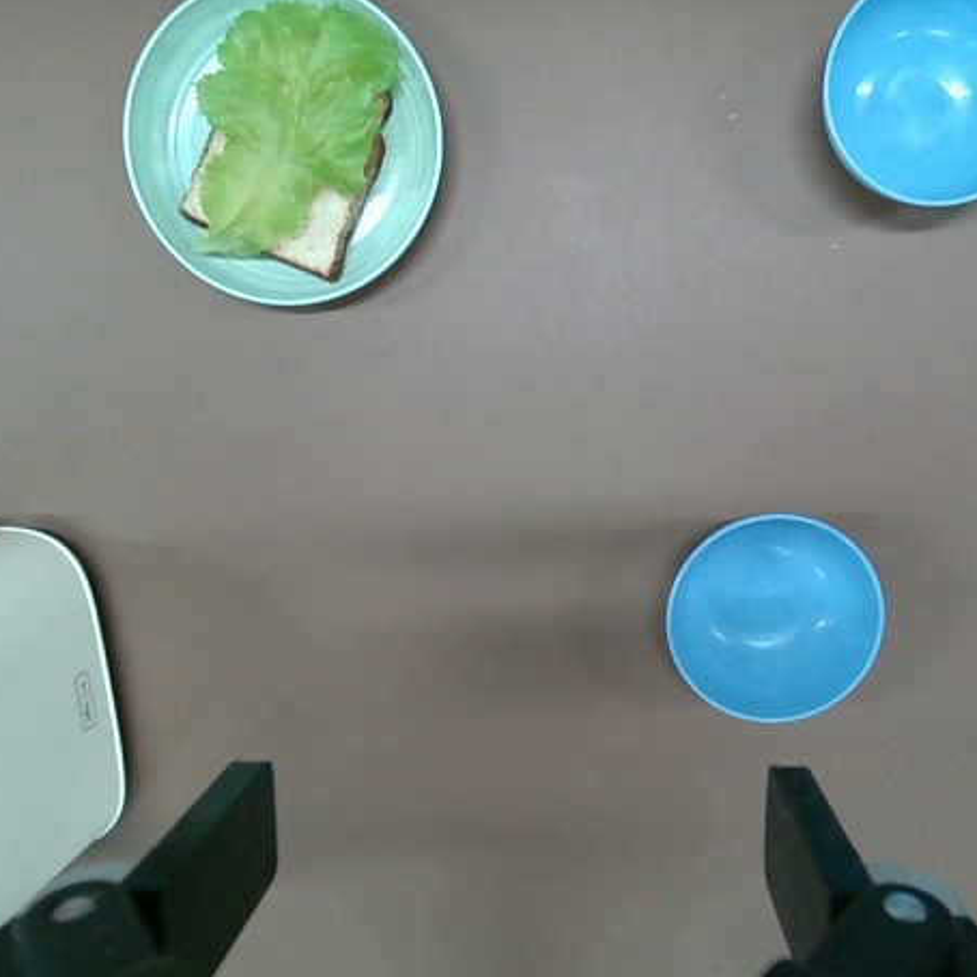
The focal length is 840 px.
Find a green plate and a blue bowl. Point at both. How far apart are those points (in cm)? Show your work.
Green plate: pixel (166, 132), depth ≈ 52.4 cm
Blue bowl: pixel (945, 57), depth ≈ 50.1 cm
Difference in the image plane ≈ 48.5 cm
Depth difference = 52.4 − 50.1 = 2.3 cm
Straight-line distance = √(difference in the image plane² + depth difference²) = √(48.5² + 2.3²) = 48.6 cm
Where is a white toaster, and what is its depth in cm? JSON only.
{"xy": [3, 771], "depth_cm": 46.9}
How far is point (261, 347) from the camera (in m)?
0.550
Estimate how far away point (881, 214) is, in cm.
52.8
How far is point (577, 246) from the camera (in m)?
0.536
